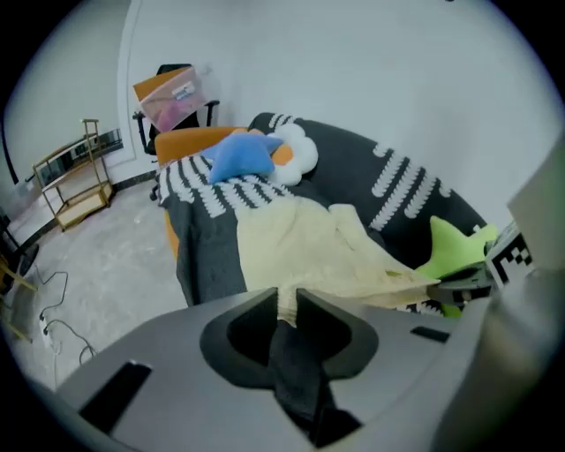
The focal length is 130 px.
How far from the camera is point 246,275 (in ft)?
0.779

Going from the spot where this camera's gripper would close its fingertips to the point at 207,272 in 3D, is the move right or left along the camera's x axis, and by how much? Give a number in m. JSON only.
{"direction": "left", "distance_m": 0.157}

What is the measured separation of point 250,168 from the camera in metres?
0.469

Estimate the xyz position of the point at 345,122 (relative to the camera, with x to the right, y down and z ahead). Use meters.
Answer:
(0.263, -0.440, 0.455)

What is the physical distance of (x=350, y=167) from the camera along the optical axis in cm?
44.7

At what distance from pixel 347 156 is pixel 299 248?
0.406 m

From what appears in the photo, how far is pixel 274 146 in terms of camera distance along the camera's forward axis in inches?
21.22

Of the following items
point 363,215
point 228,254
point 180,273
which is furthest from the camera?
point 363,215

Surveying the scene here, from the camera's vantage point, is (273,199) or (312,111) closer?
(273,199)

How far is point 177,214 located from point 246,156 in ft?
1.009

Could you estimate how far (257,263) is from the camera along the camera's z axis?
10.05 inches

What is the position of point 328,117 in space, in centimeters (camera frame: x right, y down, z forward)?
(20.5, -49.2, 49.5)

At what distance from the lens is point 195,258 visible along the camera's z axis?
24.0cm

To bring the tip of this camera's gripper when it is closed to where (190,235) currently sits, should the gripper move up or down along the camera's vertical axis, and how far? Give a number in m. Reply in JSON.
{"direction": "up", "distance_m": 0.032}

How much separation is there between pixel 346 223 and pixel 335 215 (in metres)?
0.045

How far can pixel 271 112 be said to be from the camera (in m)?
0.707

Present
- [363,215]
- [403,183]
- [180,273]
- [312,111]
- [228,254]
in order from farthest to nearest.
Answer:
[312,111], [363,215], [403,183], [228,254], [180,273]

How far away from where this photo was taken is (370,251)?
317 millimetres

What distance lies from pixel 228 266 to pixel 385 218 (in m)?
0.498

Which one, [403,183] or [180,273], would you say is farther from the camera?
[403,183]

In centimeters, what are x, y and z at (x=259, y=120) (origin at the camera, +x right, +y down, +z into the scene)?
(-15.7, -66.4, 70.9)

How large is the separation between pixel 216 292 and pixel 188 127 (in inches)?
52.38

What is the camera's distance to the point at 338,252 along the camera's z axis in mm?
304

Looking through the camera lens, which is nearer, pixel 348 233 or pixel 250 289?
pixel 250 289

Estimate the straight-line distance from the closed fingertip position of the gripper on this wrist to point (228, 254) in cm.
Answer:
19.9

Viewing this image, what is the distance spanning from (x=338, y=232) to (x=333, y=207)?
0.118 m

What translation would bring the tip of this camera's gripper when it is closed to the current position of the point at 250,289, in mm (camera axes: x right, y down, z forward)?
(-68, 60, 110)
